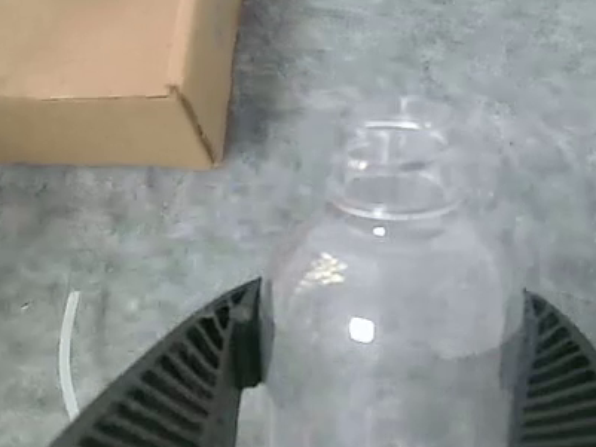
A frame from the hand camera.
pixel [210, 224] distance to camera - 24.2cm
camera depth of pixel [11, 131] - 22.6cm
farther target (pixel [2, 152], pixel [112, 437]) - pixel [2, 152]
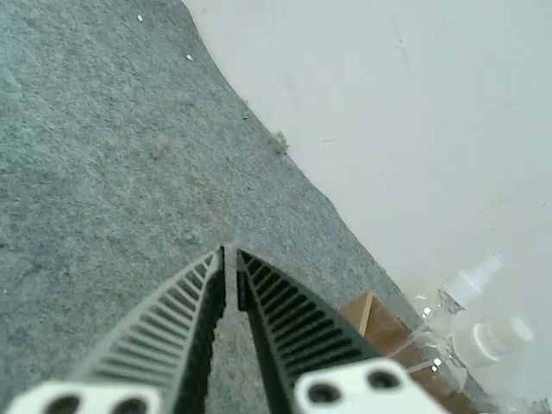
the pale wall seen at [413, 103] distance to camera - 43.3cm
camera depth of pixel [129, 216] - 23.3cm
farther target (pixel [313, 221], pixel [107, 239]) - pixel [313, 221]
